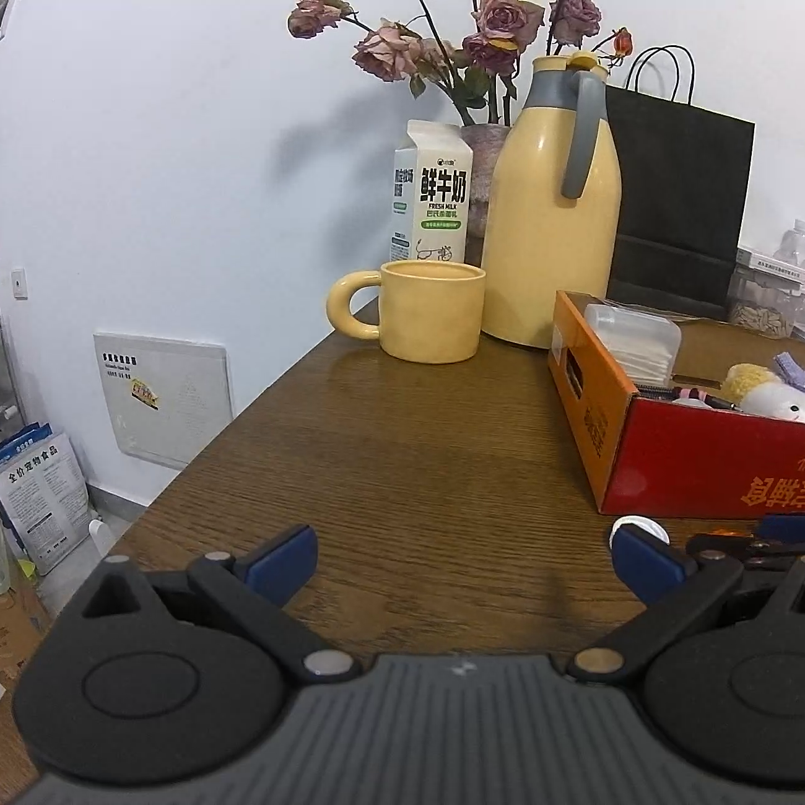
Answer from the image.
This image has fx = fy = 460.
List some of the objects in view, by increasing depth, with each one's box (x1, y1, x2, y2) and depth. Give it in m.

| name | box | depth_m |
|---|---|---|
| dried pink rose | [352, 19, 422, 82] | 0.362 |
| yellow mug | [326, 260, 485, 364] | 0.378 |
| clear plastic container | [585, 304, 681, 386] | 0.379 |
| yellow thermos jug | [482, 51, 621, 348] | 0.386 |
| dried pink rose | [463, 33, 518, 76] | 0.392 |
| dried pink rose | [417, 38, 456, 72] | 0.450 |
| milk carton | [389, 120, 472, 263] | 0.464 |
| black paper bag | [606, 61, 754, 319] | 0.480 |
| flower vase | [461, 123, 510, 266] | 0.484 |

